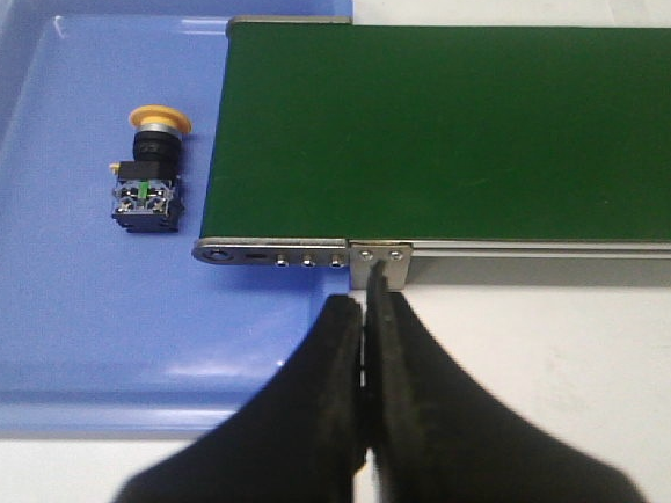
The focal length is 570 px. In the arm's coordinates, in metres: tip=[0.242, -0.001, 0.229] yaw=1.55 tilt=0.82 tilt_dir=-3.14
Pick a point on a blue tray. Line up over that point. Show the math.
Blue tray: at (125, 335)
Where the gripper would land: (357, 439)
Error right in the picture ≈ -0.131 m
Error up in the picture ≈ 0.051 m
Picture right, in the arm's axes = (cos(yaw), sin(yaw)) = (cos(1.55), sin(1.55)) = (0.021, 1.000)
Picture up, in the arm's axes = (-sin(yaw), cos(yaw)) = (-1.000, 0.021)
Move = error right × picture right + error up × picture up = -0.131 × (0.021, 1.000) + 0.051 × (-1.000, 0.021) = (-0.054, -0.130) m
Goal = tip + move = (0.242, -0.001) + (-0.054, -0.130) = (0.188, -0.131) m
Length of the move = √((-0.054)² + (-0.130)²) = 0.141 m
Lined up to begin with (within 0.02 m)? 0.141 ≥ 0.02, so no
